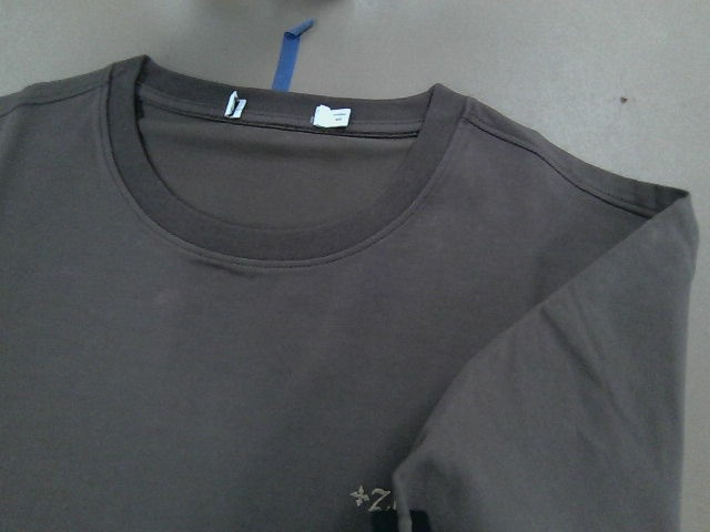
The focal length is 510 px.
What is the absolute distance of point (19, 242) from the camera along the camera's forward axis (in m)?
0.272

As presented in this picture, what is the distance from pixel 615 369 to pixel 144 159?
10.23 inches

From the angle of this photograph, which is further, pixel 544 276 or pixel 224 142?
pixel 224 142

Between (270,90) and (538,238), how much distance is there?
0.550 feet

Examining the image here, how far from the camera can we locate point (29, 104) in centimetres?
29.7

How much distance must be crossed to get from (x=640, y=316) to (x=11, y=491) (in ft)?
0.981

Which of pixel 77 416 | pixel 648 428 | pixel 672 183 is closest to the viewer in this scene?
pixel 648 428

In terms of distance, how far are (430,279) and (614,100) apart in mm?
144

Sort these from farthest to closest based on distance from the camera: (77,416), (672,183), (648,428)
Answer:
(672,183), (77,416), (648,428)

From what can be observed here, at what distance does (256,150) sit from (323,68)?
63 mm

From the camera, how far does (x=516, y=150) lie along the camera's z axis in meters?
0.272

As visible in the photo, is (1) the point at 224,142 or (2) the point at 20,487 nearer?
(2) the point at 20,487

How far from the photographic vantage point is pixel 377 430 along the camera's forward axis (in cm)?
23.3

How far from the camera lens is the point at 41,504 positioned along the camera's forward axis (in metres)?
0.231

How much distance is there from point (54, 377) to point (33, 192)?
104 millimetres

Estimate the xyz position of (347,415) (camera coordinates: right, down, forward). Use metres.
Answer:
(-0.004, 0.069, 0.236)

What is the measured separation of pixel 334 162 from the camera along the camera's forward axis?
10.88 inches

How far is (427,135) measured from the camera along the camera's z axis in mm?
277

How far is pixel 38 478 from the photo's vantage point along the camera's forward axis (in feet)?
0.770

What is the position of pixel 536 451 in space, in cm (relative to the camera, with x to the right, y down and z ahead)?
(7.4, 7.8, 21.2)

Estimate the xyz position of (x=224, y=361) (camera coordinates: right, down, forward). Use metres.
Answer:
(-0.063, 0.047, 0.247)

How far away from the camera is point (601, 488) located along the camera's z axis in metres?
0.212
